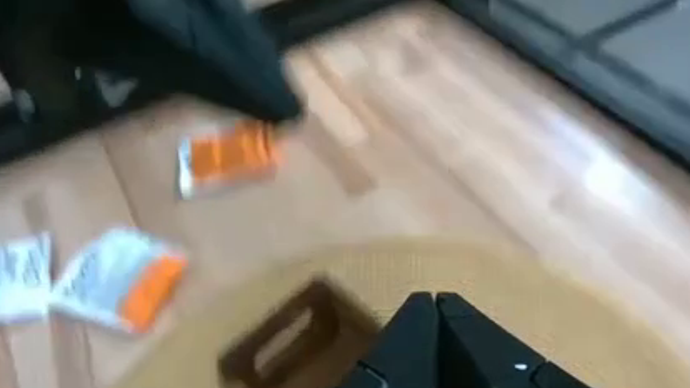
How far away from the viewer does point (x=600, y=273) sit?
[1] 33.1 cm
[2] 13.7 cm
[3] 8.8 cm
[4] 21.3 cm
1

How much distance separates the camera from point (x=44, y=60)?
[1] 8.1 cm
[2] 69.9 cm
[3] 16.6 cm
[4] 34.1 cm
3

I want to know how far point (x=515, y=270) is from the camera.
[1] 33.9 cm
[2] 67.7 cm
1

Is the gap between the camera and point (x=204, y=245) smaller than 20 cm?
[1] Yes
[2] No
2

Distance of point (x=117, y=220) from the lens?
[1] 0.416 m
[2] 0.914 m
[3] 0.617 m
1

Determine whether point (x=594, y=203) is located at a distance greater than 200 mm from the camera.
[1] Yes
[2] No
1

